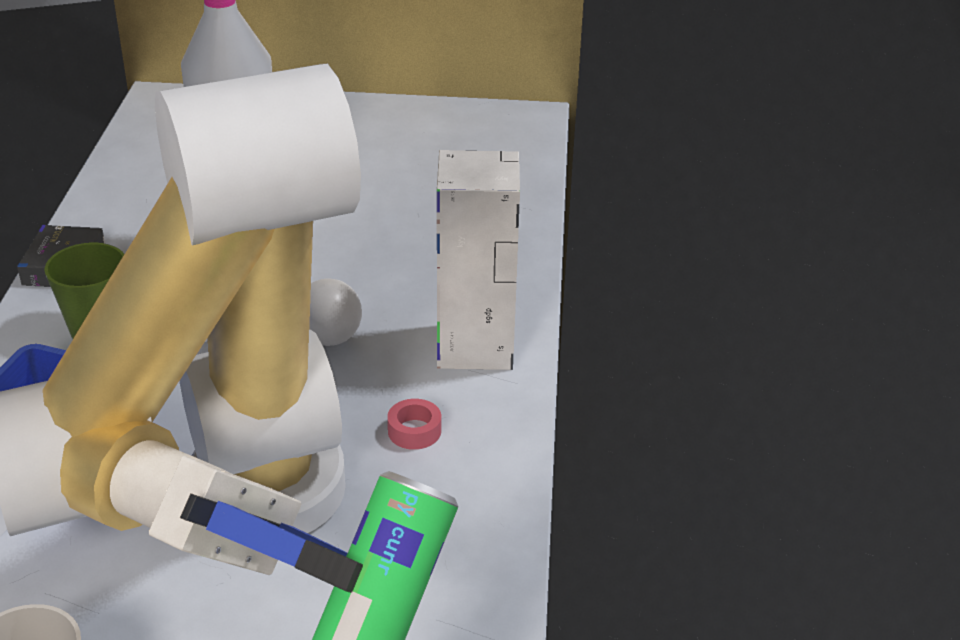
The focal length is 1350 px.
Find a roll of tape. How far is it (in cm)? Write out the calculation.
Position in the image: (414, 434)
Edge pixels: (388, 424), (440, 424)
Span in the image = 440 - 388 = 52 px
Physical span ≈ 4.7 cm
Depth = focal length × physical span / span in the image = 1350 × 4.7 / 52 = 122.0 cm
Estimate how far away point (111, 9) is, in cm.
370.4
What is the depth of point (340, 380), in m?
1.30
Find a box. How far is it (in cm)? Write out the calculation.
Position in the image: (477, 258)
Edge pixels: (478, 151), (478, 368)
Span in the image = 368 - 151 = 217 px
Physical span ≈ 21.5 cm
Depth = focal length × physical span / span in the image = 1350 × 21.5 / 217 = 133.8 cm
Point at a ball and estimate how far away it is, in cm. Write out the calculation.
Position in the image: (334, 311)
Edge pixels: (334, 344), (337, 280)
Span in the image = √((337 - 334)² + (344 - 280)²) = 64 px
Physical span ≈ 6.2 cm
Depth = focal length × physical span / span in the image = 1350 × 6.2 / 64 = 130.8 cm
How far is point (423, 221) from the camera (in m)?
1.53
